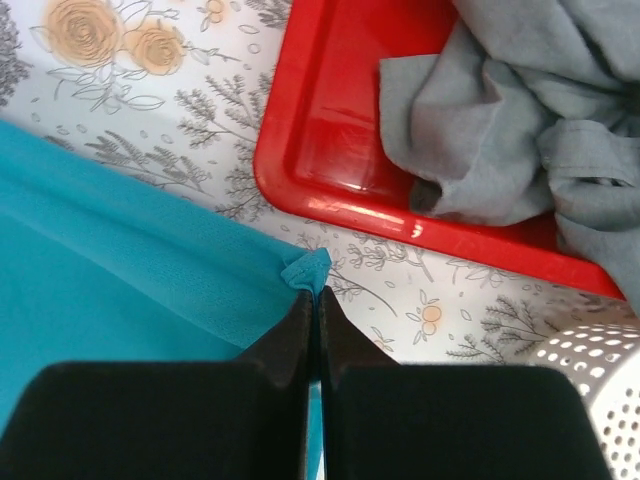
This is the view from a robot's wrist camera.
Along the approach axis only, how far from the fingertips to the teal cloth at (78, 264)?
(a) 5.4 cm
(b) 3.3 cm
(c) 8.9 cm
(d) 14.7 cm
(a) 5.4 cm
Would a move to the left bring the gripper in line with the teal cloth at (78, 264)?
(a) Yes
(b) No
(a) Yes
